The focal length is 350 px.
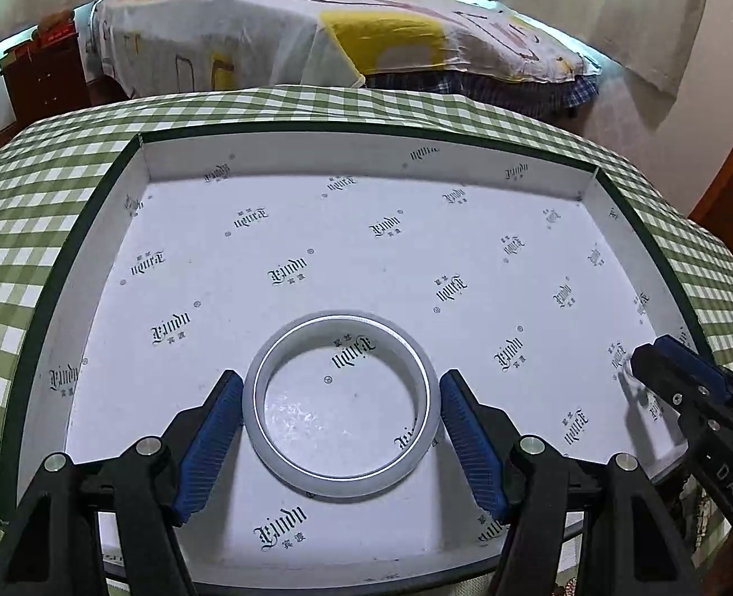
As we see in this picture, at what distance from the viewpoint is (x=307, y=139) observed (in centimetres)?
18.8

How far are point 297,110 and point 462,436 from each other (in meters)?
0.286

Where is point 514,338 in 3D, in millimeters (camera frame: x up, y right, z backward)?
(-19, 70, -155)

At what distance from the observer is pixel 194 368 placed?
12.3 cm

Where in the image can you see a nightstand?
(43,71)

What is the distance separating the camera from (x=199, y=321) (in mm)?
135

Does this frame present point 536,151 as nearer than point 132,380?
No

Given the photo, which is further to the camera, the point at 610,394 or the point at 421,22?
the point at 421,22

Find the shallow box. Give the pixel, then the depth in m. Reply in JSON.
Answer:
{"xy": [286, 162], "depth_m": 0.196}

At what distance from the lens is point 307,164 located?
0.655ft

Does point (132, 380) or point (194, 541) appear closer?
point (194, 541)

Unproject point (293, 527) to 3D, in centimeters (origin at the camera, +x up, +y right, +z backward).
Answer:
(-7.7, -2.3, -9.6)

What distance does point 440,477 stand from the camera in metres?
0.114

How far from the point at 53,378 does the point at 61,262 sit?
0.158ft

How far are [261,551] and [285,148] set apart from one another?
20.1cm

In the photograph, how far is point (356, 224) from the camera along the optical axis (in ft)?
0.597

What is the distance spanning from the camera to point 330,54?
12.42 inches

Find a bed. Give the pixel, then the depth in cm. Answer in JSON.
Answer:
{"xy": [343, 31], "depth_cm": 30.8}

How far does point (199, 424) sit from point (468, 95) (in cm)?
65.4

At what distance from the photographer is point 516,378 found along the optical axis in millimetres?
143

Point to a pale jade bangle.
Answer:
(340, 405)
